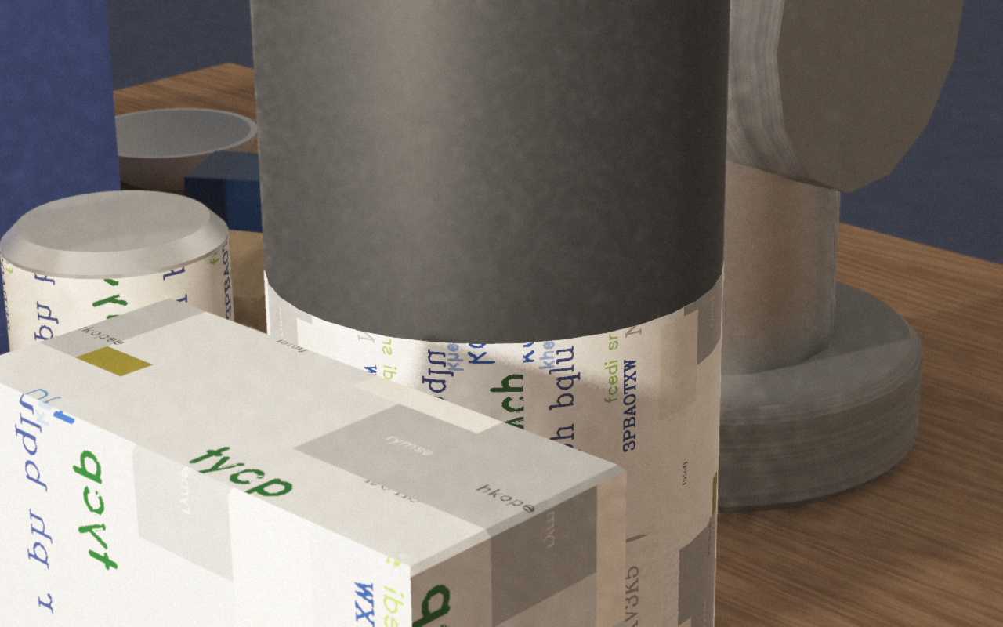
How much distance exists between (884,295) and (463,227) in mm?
488

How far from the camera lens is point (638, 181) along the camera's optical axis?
37.7 cm

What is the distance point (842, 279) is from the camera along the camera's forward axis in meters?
0.852

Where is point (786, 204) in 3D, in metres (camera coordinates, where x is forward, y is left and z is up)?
(0.659, -0.086, 0.033)

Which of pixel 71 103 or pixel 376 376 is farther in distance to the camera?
pixel 71 103

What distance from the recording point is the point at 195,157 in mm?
943

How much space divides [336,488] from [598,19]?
5.01 inches

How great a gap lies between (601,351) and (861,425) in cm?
29.6

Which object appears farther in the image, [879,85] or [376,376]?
[879,85]

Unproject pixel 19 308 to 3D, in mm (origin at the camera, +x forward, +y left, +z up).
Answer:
(499, 110, 1)

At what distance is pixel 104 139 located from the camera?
2.448 ft

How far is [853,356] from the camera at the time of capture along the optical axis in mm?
686

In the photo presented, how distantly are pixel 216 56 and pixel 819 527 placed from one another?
426.1 centimetres

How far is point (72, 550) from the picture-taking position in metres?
0.291

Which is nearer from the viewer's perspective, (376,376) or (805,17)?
(376,376)

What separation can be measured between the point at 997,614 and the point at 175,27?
4.614 meters

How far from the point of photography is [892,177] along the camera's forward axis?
3.936m

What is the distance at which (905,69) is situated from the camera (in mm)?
656

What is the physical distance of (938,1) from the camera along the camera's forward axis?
66.2 cm

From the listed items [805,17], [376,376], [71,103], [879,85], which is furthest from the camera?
[71,103]

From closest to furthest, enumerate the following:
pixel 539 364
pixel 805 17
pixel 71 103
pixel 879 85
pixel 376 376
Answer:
pixel 376 376, pixel 539 364, pixel 805 17, pixel 879 85, pixel 71 103

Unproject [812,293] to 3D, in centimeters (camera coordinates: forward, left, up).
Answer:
(67.8, -9.7, 0.6)

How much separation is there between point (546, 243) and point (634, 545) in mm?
64
